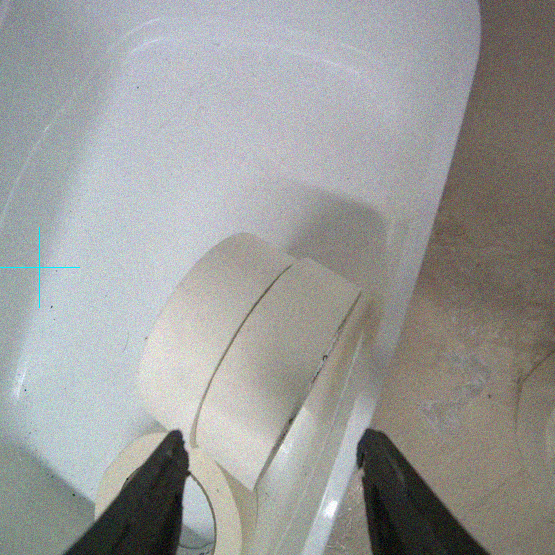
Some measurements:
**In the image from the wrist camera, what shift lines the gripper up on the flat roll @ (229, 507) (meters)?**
left: 0.032 / down: 0.137

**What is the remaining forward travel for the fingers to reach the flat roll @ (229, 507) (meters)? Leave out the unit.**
0.060

